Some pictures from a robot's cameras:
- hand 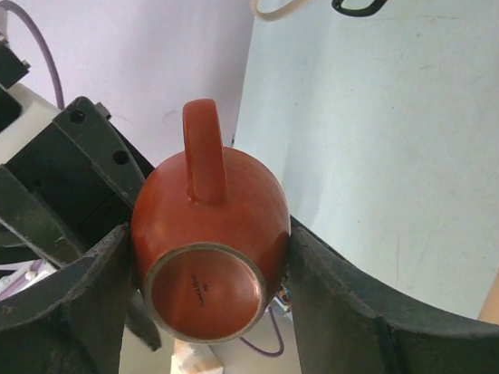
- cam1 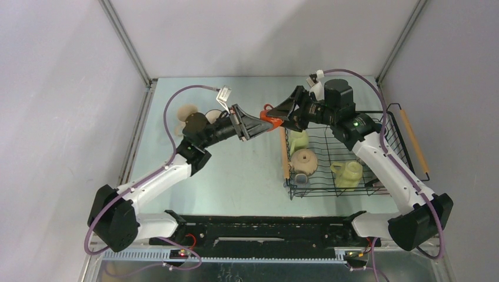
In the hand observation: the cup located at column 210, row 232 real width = 5.7 centimeters.
